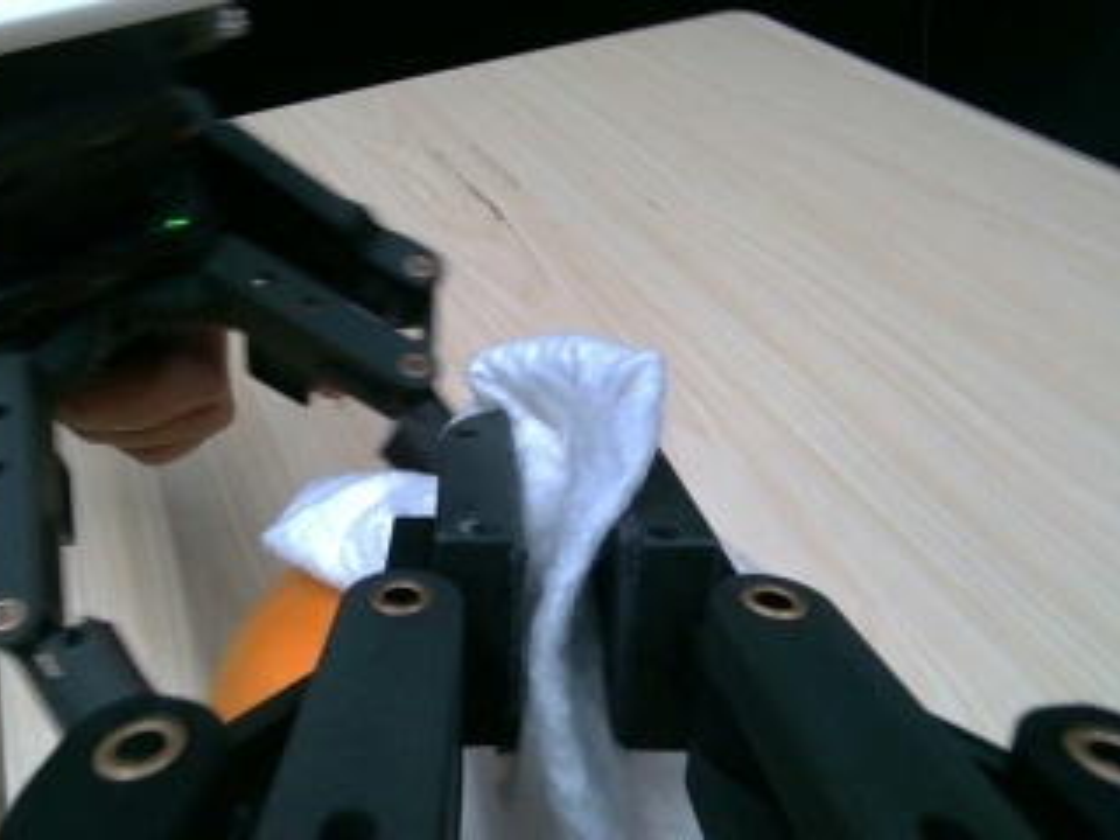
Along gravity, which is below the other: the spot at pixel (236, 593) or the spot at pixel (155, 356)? spot at pixel (236, 593)
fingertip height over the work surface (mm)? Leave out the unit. 134
